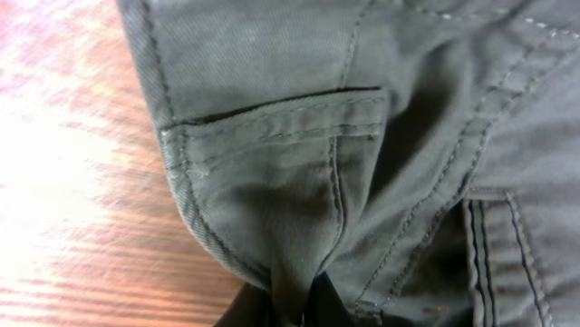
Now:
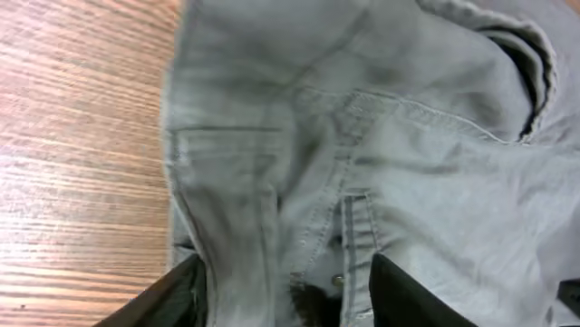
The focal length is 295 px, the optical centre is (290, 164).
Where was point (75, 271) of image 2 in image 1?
out of view
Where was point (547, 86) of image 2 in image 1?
out of view
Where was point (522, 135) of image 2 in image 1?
out of view
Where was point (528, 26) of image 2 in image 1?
out of view
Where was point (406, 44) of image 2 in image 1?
out of view
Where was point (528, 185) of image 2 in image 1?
out of view
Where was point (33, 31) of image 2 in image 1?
out of view
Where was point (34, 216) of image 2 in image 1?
out of view
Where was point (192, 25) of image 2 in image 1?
out of view
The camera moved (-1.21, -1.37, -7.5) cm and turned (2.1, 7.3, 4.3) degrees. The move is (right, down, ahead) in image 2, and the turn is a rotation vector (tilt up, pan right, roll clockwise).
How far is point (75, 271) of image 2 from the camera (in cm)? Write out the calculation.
Match in image 1: out of view, so can't triangulate
Depth: about 13.8 cm
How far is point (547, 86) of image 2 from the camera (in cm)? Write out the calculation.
Match in image 1: out of view, so can't triangulate
Depth: about 21.5 cm
